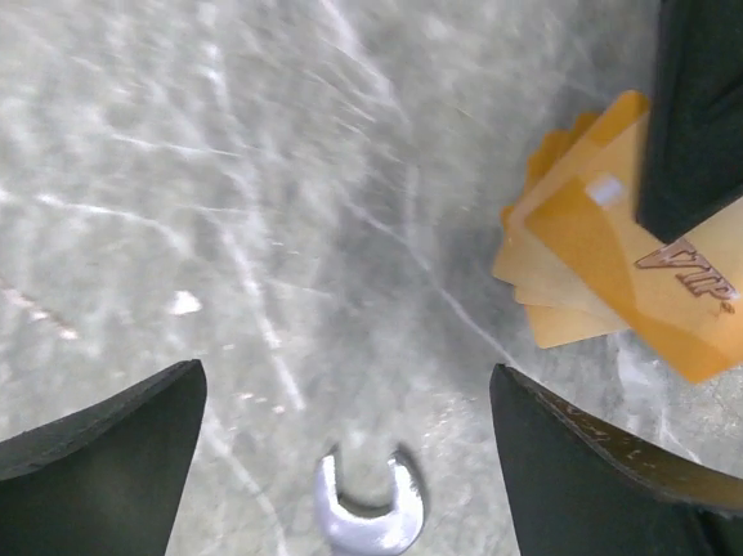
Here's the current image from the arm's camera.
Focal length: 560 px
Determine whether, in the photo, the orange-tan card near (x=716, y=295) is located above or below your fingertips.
Above
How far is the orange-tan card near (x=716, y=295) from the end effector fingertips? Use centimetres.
Around 11.7 cm
